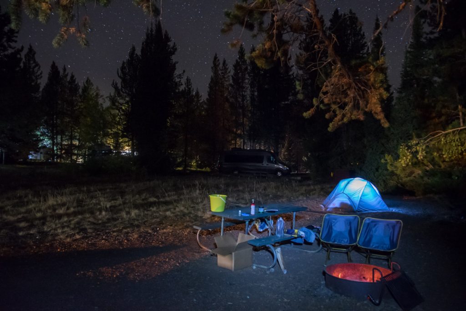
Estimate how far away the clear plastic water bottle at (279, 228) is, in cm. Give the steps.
Endpoints: (281, 216), (279, 236)
True size ~ 36.6 cm
Size in the image = sqrt((281 - 279)**2 + (236 - 216)**2) = 20 px
Focal length ~ 380 px
Depth = focal length * true size / size in the image = 380 * 36.6 / 20 = 695.4 cm
